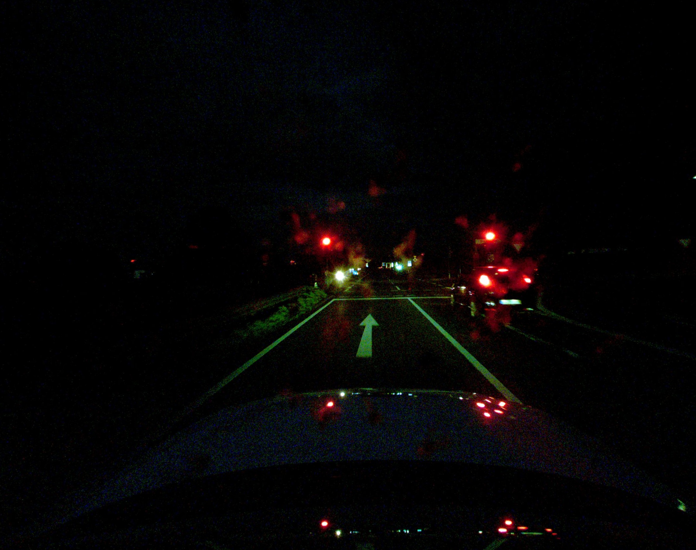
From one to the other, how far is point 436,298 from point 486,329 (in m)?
7.40

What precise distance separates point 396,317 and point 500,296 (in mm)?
2914

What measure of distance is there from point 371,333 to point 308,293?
597 cm

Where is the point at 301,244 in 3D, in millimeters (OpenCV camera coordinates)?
(-6856, -4488, 47063)

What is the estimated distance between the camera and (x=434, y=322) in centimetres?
834

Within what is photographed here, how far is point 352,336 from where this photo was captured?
7038 mm

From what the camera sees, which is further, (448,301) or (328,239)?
(328,239)

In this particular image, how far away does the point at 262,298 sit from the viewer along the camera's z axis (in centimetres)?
861

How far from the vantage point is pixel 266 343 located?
655cm

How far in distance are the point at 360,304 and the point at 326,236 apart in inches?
378

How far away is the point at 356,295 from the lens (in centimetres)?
1705

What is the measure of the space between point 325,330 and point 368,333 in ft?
3.54

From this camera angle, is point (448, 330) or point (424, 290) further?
point (424, 290)

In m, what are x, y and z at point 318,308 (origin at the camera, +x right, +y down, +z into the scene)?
(-1.11, 1.22, 12.01)

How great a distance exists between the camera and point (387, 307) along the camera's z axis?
11572mm

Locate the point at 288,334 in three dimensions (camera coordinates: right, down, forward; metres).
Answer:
(-1.34, 1.33, 7.29)

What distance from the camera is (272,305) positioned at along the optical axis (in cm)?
1000

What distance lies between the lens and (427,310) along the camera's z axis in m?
10.6

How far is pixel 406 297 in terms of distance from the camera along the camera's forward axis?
15.3 m

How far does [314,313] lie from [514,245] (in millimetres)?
15543

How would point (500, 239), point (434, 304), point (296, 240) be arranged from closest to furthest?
point (434, 304)
point (500, 239)
point (296, 240)

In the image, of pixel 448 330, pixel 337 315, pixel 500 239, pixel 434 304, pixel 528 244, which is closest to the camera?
pixel 448 330
